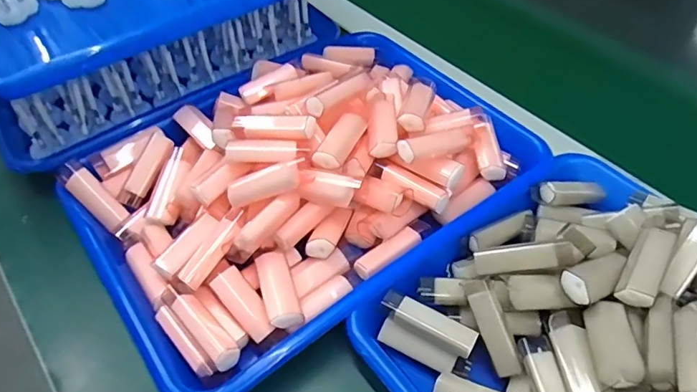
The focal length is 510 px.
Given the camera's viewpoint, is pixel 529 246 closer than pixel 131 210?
Yes

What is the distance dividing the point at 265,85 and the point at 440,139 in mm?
161

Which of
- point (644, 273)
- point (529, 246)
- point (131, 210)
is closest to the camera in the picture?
point (644, 273)

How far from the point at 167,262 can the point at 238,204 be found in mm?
61

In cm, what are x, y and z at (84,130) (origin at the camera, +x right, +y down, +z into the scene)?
(-23.1, -5.8, 44.6)

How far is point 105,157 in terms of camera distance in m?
0.414

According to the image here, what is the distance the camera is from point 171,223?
385 millimetres

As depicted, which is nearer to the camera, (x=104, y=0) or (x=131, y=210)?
(x=131, y=210)

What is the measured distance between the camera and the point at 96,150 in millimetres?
420

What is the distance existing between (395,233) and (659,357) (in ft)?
0.565

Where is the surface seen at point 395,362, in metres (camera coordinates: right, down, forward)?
(0.030, 0.105, 0.324)

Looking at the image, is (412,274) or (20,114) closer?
(412,274)

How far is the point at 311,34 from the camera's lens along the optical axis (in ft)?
1.767

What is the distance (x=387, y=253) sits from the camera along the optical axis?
0.359 m

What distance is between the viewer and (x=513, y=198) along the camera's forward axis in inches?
15.20

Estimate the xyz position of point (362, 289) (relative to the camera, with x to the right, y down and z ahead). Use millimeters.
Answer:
(9, 61, 337)

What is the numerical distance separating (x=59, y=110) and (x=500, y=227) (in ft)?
1.319

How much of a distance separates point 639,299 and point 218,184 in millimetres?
280

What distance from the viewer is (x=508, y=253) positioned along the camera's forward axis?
0.335m

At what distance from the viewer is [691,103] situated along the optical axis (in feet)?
3.807

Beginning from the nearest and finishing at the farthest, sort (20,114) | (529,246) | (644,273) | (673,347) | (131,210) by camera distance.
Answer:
(673,347), (644,273), (529,246), (131,210), (20,114)

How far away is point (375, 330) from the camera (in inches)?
13.03

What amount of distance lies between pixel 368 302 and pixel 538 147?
0.189m
